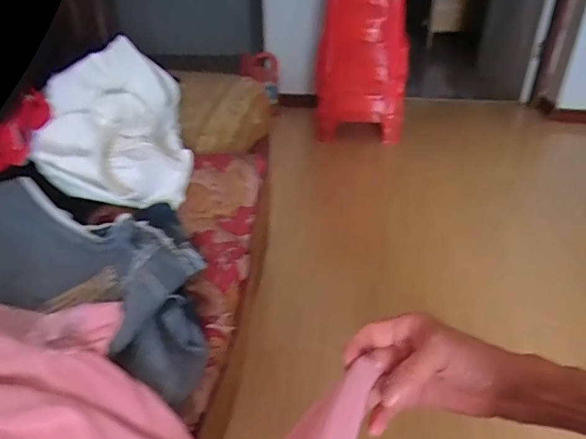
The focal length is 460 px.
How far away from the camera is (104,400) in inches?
14.58

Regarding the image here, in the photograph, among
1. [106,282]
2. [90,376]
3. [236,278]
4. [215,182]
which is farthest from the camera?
[215,182]

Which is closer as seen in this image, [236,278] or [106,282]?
[106,282]

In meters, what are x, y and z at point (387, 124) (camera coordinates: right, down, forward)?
(0.462, -0.465, 2.227)

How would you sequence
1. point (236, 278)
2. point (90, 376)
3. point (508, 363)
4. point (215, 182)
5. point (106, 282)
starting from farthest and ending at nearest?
point (215, 182) → point (236, 278) → point (106, 282) → point (90, 376) → point (508, 363)

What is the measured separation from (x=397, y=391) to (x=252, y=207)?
0.33 meters

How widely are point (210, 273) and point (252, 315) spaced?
3.904ft

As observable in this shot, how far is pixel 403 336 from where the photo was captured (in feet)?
1.18

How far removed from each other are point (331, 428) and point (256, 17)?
219.2 centimetres

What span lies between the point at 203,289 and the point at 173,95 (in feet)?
1.04

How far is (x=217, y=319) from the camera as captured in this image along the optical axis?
511 mm

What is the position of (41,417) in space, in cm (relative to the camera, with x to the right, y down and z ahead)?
(-18.7, 14.8, 34.0)

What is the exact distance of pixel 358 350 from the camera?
362 millimetres

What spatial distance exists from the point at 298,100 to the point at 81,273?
2485mm

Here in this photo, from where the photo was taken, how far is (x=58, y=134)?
640 millimetres

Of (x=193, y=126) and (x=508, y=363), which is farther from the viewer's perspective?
(x=193, y=126)

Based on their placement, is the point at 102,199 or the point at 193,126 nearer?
the point at 102,199

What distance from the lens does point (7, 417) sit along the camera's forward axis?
1.088 ft

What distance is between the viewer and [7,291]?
0.46 m

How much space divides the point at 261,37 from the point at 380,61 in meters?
0.68

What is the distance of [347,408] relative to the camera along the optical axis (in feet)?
1.08

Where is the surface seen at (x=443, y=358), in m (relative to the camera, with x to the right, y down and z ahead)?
(0.109, 0.101, 0.330)

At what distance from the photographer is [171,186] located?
23.33 inches
